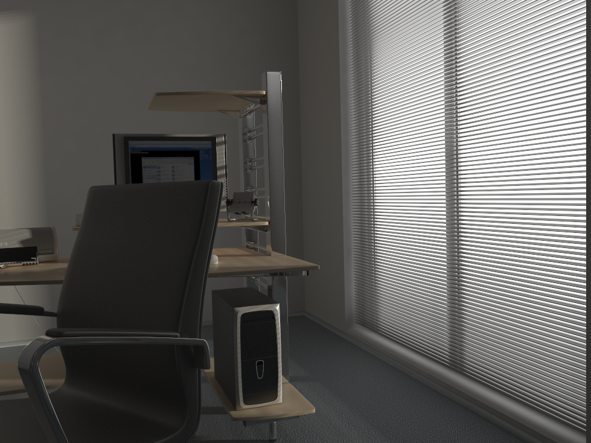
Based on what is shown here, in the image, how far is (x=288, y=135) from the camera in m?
4.41

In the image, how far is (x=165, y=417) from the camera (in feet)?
4.00

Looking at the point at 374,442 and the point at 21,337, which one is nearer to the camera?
the point at 374,442

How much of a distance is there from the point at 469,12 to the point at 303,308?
274 centimetres

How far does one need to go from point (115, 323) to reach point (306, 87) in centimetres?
331

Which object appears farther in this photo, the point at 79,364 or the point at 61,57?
the point at 61,57

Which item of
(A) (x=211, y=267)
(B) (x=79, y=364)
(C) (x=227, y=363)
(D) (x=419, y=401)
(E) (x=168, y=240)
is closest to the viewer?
(E) (x=168, y=240)

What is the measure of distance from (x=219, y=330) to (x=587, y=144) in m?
1.66

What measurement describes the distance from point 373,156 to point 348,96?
1.84 feet

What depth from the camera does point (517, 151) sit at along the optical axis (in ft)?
7.27

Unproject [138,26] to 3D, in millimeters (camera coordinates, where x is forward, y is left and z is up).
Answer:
(3983, 1166, 1446)

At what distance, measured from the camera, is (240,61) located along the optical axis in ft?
14.0

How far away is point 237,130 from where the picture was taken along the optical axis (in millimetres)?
4267

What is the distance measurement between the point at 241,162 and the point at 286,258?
31.0 inches

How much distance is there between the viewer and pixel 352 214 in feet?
12.2

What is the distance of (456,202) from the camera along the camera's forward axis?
2635 millimetres

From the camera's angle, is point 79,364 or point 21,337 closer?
point 79,364

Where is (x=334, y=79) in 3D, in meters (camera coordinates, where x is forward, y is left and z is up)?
(3.76, -0.28, 1.00)

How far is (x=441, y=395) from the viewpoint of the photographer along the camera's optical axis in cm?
263

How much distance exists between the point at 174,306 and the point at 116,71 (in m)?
3.22

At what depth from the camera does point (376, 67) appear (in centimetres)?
334

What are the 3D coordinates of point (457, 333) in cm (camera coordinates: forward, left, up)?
(269, -81, -56)

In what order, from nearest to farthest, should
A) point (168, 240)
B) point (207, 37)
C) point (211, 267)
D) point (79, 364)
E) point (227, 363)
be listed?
point (168, 240) → point (79, 364) → point (211, 267) → point (227, 363) → point (207, 37)
